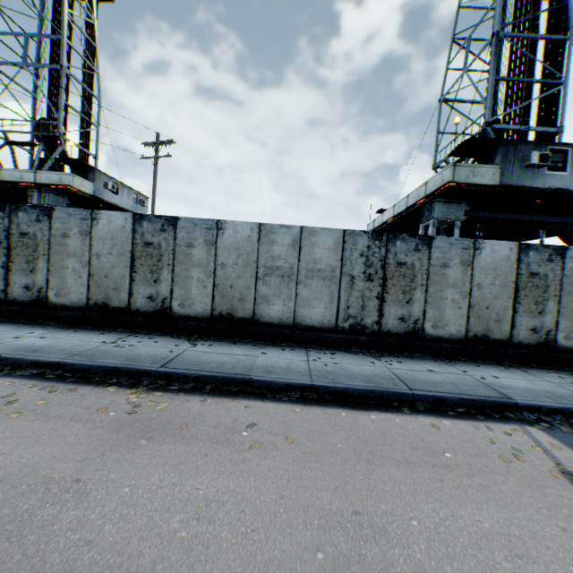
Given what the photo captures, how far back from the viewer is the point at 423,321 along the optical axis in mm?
8195

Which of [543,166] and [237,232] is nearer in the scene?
[237,232]

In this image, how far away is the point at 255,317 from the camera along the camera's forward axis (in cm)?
832

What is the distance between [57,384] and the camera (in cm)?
487

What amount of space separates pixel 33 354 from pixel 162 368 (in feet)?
8.79

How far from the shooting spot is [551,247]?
804 centimetres

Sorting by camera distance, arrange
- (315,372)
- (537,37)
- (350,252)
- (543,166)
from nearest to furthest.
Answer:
(315,372), (350,252), (543,166), (537,37)

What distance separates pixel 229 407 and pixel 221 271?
180 inches

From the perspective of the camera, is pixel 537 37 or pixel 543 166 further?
pixel 537 37

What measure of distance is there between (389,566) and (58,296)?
9959 mm

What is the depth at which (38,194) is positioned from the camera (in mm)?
17188

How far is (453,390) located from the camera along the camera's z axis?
5.55 m

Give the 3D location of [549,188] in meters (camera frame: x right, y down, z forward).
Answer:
(10.48, -3.91, 11.43)

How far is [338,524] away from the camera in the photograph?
252 centimetres

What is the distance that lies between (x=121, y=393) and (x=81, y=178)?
18433mm

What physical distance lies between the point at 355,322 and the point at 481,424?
13.0 feet

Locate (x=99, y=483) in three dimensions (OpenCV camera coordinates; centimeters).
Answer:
(-180, 190, 277)

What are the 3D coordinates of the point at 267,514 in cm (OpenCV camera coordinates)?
(-17, 204, 256)

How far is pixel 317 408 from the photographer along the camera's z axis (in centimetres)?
475

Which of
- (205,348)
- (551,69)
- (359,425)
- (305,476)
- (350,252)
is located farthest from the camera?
(551,69)

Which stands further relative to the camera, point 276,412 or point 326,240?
point 326,240

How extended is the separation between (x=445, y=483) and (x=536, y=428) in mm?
2777

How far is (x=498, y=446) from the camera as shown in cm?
403
